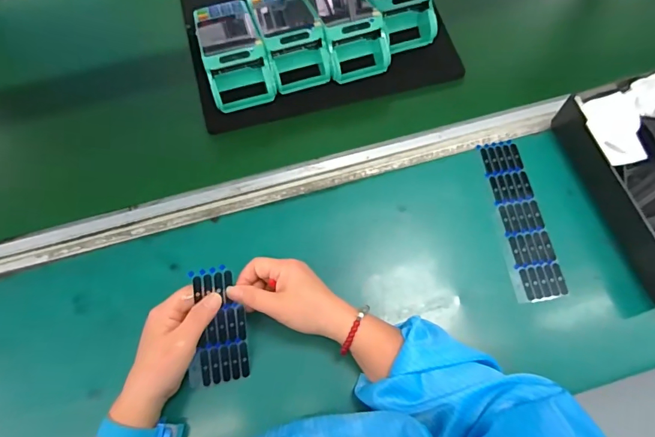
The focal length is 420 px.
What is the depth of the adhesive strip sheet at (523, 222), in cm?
49.1
